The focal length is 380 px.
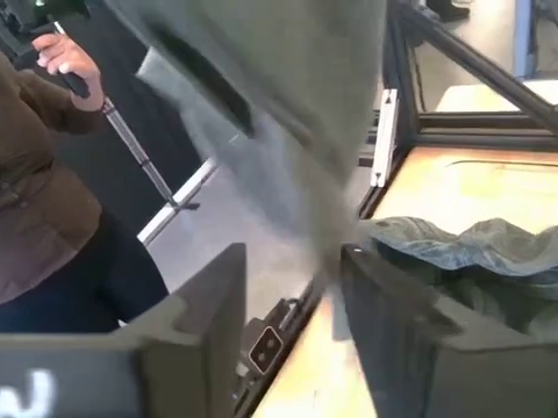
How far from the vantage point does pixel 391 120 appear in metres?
0.60

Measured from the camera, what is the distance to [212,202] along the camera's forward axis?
7.500 feet

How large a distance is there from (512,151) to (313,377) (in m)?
0.43

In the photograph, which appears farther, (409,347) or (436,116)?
(436,116)

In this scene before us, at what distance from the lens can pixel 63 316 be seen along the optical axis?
0.65 m

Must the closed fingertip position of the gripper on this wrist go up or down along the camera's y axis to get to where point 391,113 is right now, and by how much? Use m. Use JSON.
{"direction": "up", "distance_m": 0.168}

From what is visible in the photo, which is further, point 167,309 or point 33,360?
point 167,309

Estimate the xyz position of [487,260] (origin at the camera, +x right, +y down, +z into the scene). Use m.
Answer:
(0.138, 0.034, 0.258)

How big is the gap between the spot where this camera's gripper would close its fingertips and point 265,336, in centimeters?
34.0

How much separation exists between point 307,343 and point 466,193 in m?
0.30

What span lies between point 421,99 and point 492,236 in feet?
1.58

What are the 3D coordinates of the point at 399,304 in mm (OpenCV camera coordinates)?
(23, 19, 75)

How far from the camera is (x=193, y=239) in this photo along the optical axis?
2077 millimetres

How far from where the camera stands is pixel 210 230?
6.821ft

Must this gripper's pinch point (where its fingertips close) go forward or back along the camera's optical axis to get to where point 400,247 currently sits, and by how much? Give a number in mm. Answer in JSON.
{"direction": "forward", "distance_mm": 181}

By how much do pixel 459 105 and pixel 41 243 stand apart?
753 millimetres

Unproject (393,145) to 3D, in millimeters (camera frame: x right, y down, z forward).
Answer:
(181, -101, 612)

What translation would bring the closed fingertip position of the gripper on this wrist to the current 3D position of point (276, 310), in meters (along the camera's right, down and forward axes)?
(-0.008, 0.105, 0.349)

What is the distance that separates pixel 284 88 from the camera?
97mm

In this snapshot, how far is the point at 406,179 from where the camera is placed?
1.977 feet

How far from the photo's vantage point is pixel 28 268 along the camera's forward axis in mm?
581

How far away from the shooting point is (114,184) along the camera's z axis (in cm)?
211.6

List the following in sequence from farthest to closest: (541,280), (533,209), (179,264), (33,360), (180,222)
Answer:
1. (180,222)
2. (179,264)
3. (533,209)
4. (541,280)
5. (33,360)

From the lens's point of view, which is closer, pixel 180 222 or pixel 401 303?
pixel 401 303

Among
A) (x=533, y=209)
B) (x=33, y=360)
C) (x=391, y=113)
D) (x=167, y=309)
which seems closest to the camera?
(x=33, y=360)

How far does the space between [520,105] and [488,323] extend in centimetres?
55.9

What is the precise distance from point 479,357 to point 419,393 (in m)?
0.02
